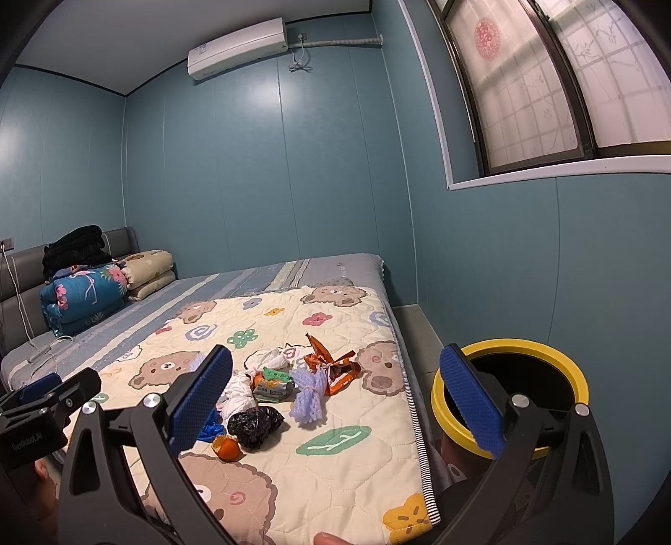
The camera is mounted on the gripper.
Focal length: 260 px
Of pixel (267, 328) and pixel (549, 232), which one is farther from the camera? pixel (267, 328)
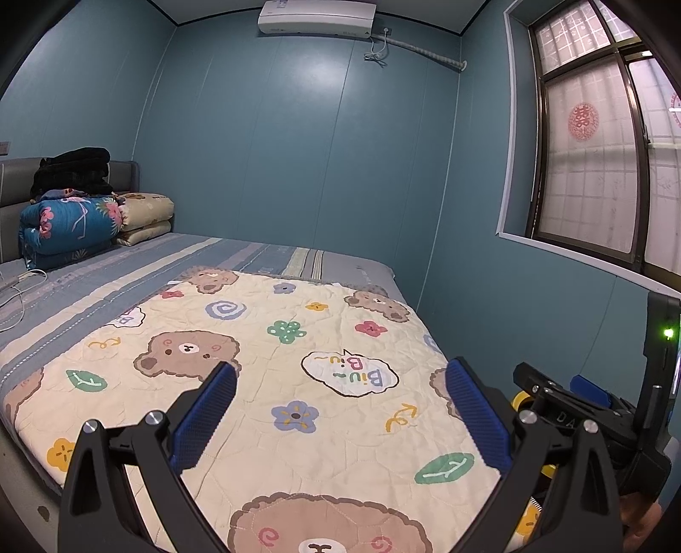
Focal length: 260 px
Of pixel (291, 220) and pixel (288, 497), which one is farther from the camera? pixel (291, 220)
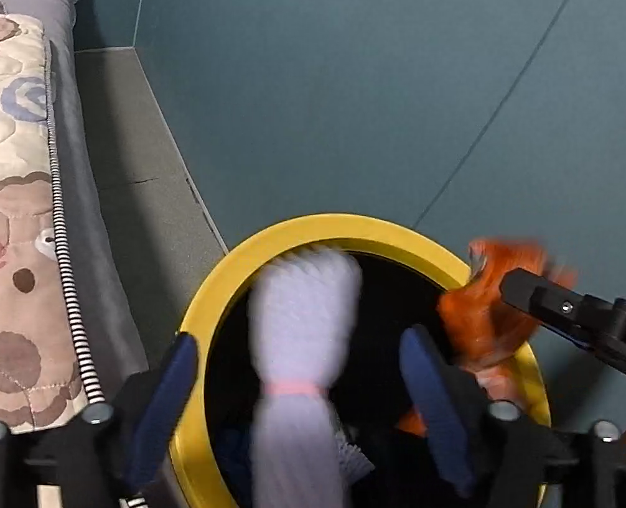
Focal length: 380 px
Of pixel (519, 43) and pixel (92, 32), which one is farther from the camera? pixel (92, 32)
